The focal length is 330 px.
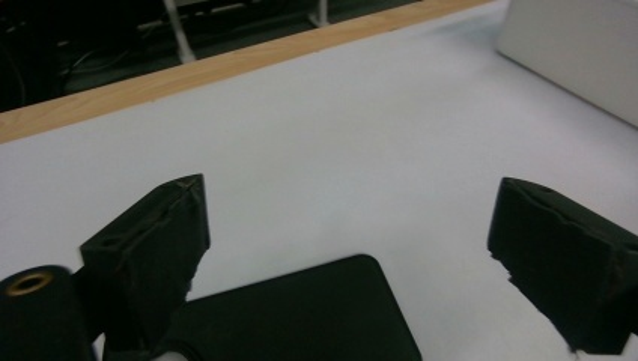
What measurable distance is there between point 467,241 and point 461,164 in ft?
0.248

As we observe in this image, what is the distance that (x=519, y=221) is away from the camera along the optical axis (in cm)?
8.2

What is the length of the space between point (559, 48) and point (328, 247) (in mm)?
314

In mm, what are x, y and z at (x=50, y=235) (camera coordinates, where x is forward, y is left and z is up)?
(235, 195, -39)

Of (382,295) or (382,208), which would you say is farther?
(382,208)

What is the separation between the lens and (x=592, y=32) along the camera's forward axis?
0.980ft

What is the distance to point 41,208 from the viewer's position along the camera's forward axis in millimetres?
251

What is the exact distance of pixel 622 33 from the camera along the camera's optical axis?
0.919 ft

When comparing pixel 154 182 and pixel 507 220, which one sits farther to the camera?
pixel 154 182

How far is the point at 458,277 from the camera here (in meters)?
0.210

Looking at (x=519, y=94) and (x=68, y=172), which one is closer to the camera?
(x=68, y=172)

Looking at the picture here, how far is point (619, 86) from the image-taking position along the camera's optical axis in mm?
297

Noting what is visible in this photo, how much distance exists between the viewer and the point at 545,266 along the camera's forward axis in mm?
75

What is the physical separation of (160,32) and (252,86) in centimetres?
183.5

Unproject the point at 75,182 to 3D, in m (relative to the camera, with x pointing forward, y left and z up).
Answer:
(0.268, 0.201, -0.001)

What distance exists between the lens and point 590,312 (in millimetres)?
65

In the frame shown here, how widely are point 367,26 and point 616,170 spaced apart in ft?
1.184

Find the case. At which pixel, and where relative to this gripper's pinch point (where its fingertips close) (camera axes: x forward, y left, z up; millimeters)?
(301, 316), offset (72, 20, -70)
